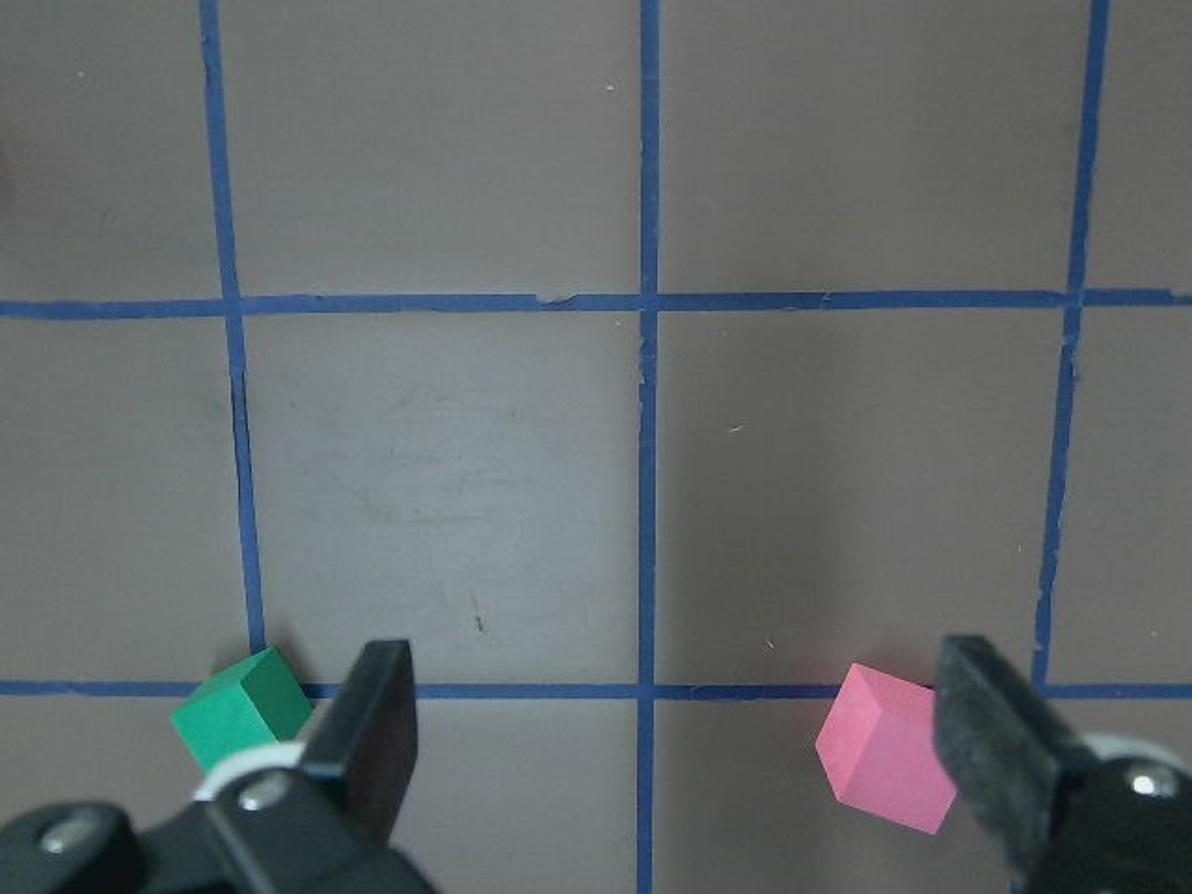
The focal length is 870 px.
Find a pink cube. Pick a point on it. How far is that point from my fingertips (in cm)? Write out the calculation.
Where the fingertips would meet: at (673, 655), depth ≈ 15.9 cm
Pink cube: at (876, 745), depth ≈ 46.8 cm
Forward = object depth - fingertip depth = 46.8 - 15.9 = 30.9 cm
Right of the fingertips ≈ 13.1 cm
Down from the fingertips ≈ 12.4 cm
Total distance = sqrt(forward^2 + right^2 + down^2) = sqrt(30.9^2 + 13.1^2 + 12.4^2) = 35.8 cm
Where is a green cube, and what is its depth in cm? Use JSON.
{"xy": [250, 706], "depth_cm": 48.1}
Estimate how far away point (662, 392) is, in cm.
50.3
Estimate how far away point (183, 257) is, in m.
0.493
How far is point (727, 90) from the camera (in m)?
0.473
